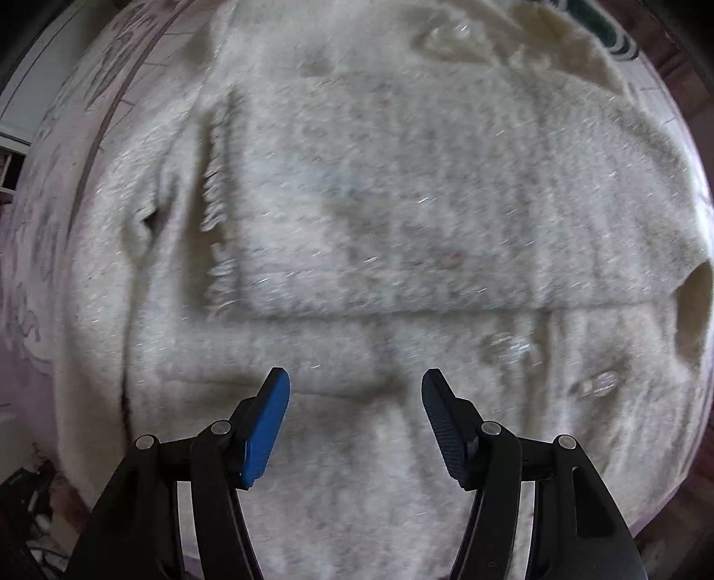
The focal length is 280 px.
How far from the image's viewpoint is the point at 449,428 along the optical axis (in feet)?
0.256

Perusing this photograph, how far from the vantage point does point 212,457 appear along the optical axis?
60mm

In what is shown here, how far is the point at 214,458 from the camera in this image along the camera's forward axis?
6.0 centimetres
